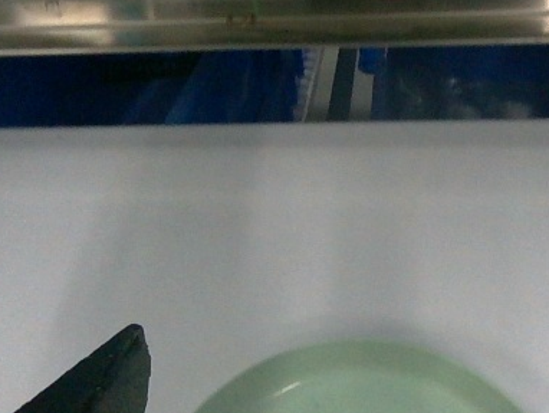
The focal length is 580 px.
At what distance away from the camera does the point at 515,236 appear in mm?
311

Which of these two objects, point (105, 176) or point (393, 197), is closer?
point (393, 197)

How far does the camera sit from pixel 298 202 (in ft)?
1.150

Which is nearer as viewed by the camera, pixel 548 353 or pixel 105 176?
pixel 548 353

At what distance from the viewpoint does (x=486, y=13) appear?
0.930ft

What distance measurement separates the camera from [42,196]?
390mm

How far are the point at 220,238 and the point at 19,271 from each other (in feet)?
0.393

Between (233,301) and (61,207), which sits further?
(61,207)

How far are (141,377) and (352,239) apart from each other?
238mm

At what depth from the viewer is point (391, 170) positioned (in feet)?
1.166

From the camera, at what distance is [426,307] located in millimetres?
291

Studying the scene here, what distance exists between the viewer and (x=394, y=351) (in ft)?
0.867

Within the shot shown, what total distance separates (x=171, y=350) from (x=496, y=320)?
0.545 feet

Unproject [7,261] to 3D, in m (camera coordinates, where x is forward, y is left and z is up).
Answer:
(0.360, 0.159, -0.033)

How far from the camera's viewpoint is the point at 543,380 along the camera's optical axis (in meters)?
0.256

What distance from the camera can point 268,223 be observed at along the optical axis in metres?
0.344

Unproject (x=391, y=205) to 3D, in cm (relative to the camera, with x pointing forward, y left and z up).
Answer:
(33.8, -6.9, 0.1)

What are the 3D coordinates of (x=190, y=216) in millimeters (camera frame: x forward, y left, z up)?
(357, 51, -6)

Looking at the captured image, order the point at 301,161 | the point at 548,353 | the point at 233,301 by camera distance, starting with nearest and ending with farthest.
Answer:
the point at 548,353, the point at 233,301, the point at 301,161

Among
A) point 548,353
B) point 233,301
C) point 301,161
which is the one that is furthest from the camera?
point 301,161

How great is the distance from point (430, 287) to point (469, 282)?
0.021 meters

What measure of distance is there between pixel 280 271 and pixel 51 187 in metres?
0.173

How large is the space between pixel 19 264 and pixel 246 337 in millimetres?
152
